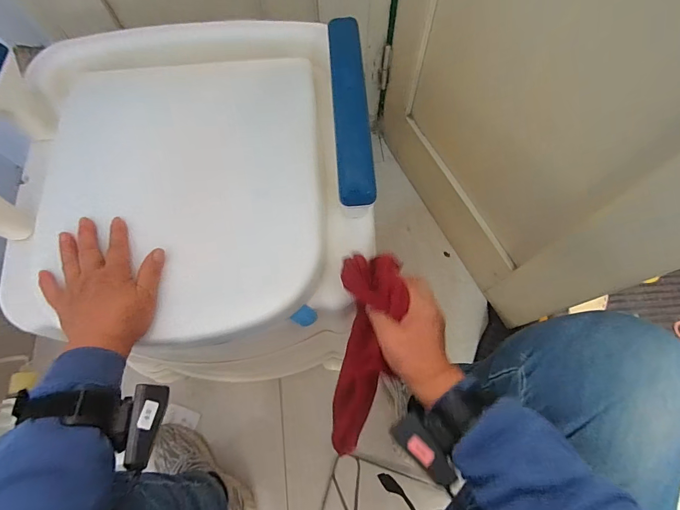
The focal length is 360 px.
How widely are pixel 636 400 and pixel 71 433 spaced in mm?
488

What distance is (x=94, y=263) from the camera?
0.40 metres

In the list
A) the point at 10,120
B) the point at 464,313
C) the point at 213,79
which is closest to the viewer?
the point at 10,120

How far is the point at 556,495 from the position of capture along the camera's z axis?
0.945 feet

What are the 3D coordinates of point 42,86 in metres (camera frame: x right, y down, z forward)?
(-0.417, -0.236, 0.506)

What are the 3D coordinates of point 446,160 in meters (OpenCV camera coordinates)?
(0.219, -0.194, 0.739)

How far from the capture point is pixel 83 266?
39.8cm

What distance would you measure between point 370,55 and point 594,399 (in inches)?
28.33

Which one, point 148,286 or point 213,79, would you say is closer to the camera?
point 148,286

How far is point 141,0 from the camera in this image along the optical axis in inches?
23.67

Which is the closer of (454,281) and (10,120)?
(10,120)

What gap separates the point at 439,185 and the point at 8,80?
727 mm

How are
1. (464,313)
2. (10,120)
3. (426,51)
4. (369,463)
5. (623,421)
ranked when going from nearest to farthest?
(623,421), (10,120), (426,51), (369,463), (464,313)

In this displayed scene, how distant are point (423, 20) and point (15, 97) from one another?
1.995 feet

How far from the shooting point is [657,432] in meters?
0.33

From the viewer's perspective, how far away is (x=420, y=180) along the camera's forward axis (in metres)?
0.87

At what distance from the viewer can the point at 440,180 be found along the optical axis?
0.79 metres

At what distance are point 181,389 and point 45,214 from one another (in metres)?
0.46

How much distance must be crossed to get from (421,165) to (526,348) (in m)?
0.52

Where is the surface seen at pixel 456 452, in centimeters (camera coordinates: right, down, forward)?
(10.8, 18.2, 33.4)

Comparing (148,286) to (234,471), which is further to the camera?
(234,471)

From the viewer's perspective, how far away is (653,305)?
2.695 feet

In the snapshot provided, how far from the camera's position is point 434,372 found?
359 millimetres
